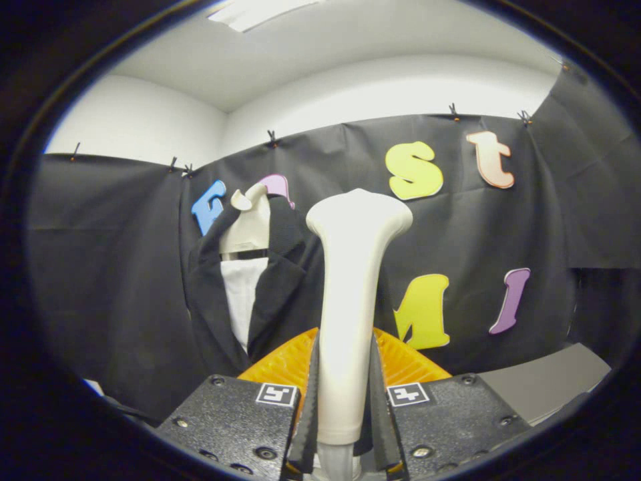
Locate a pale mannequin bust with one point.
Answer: (248, 224)
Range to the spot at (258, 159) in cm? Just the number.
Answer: 90.6
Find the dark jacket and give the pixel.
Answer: (278, 280)
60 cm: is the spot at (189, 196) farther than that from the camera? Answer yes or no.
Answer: yes
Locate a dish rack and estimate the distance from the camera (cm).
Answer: not visible
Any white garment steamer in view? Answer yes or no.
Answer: yes
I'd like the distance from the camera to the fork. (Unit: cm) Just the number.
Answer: not found
